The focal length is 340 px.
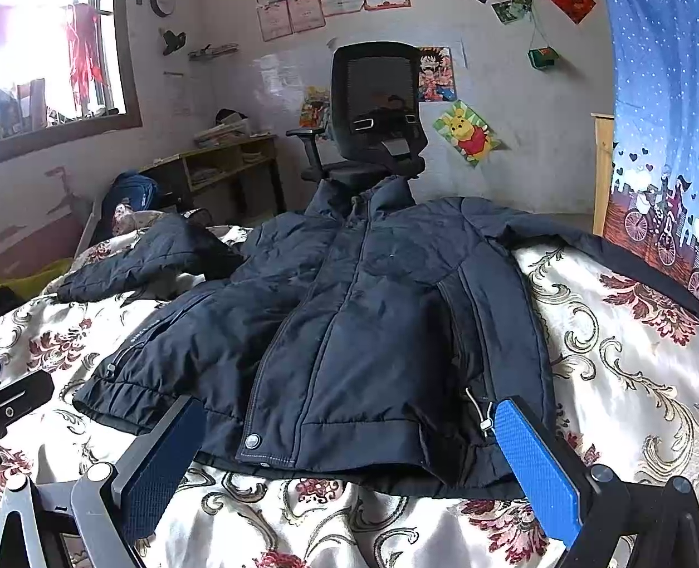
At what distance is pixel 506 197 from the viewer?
2068 mm

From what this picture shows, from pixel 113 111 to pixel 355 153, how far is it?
3.739ft

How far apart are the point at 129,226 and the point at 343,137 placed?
0.82 m

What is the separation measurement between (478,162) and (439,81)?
58.1 centimetres

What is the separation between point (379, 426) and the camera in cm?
24.1

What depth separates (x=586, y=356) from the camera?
29.4cm

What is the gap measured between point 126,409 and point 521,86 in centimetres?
240.4

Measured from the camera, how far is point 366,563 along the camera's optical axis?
0.524 feet

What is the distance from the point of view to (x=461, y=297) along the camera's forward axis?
1.336 ft

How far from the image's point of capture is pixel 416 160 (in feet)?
4.38

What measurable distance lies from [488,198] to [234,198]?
67.89 inches

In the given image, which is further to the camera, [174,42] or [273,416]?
[174,42]

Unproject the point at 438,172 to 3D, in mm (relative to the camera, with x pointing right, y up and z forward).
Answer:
(571, 718, 2073)

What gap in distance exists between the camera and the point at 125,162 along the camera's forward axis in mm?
1219

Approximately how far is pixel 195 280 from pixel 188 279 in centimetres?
1.6

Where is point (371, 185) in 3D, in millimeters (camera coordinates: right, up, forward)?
(87, 396, 1332)

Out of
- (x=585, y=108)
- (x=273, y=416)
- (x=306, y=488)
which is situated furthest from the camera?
(x=585, y=108)

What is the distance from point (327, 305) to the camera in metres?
0.41

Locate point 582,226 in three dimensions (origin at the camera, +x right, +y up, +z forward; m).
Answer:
(1.485, 0.386, 1.795)

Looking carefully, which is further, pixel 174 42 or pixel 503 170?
pixel 503 170

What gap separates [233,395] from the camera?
0.28 m

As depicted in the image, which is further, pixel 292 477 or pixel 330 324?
pixel 330 324

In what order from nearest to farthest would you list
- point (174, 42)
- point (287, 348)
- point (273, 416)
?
point (273, 416) < point (287, 348) < point (174, 42)
